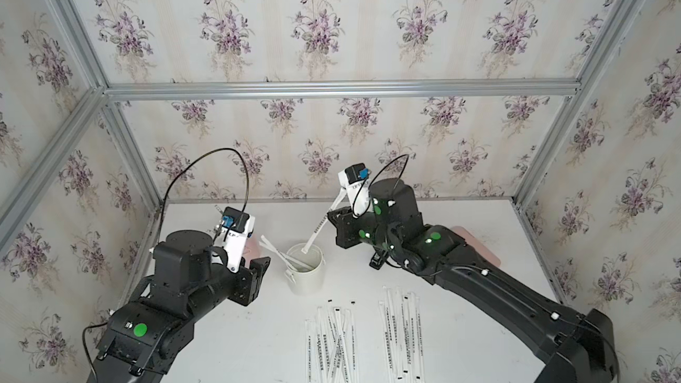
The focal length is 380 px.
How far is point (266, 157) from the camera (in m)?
1.15
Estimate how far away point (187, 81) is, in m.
0.97
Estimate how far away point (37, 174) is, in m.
0.73
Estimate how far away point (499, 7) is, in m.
0.86
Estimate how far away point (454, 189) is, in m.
1.26
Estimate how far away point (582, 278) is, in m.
1.02
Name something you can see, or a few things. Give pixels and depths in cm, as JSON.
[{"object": "eleventh wrapped straw", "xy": [353, 320], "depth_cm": 95.7}, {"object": "bundle of wrapped straws", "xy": [296, 264], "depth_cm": 97.0}]
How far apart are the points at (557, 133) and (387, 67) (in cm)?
51.8
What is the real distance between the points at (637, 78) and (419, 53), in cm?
46.1
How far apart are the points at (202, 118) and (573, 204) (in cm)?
104.0
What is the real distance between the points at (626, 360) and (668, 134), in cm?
49.5
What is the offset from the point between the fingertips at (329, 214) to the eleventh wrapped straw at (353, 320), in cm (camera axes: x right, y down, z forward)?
6.1, 25.6, 16.9
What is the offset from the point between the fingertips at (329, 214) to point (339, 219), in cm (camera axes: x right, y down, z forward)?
1.8, 1.5, -10.7
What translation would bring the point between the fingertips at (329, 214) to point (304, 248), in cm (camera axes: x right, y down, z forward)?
-5.8, 7.2, 10.5
